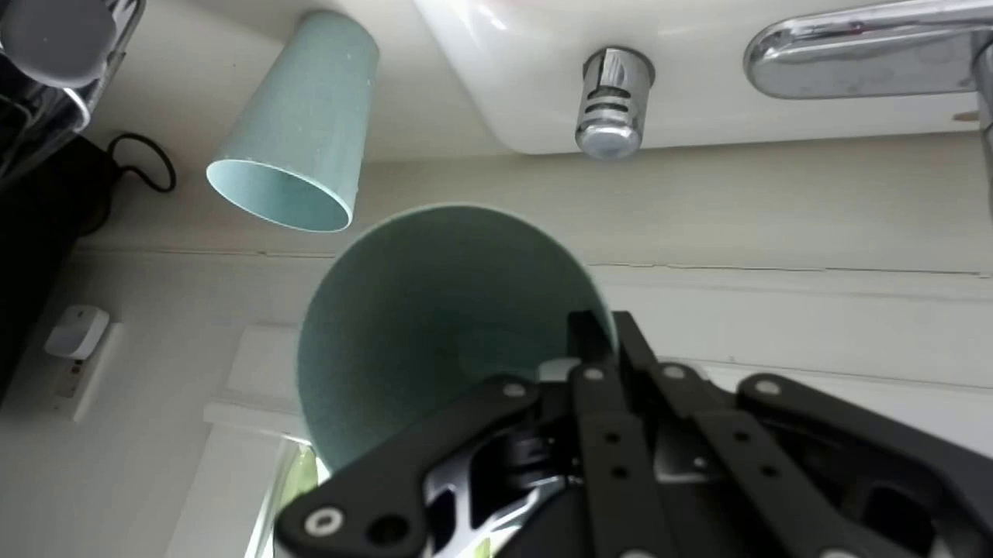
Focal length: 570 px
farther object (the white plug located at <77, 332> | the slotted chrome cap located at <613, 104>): The white plug.
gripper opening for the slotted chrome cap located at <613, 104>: 4.3 cm.
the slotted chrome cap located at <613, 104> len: 6.7 cm.
